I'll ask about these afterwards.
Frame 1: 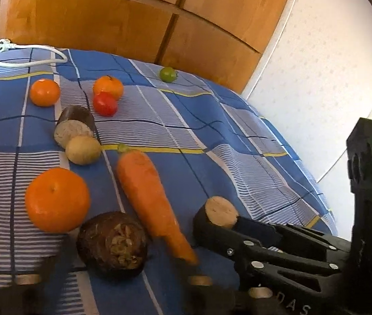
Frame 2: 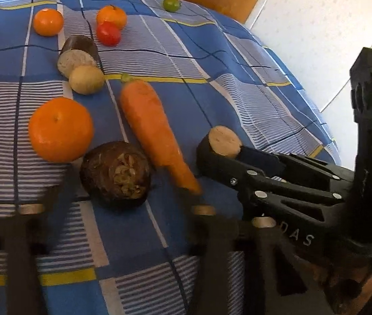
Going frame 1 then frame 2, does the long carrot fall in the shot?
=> no
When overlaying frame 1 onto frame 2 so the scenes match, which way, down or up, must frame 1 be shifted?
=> up
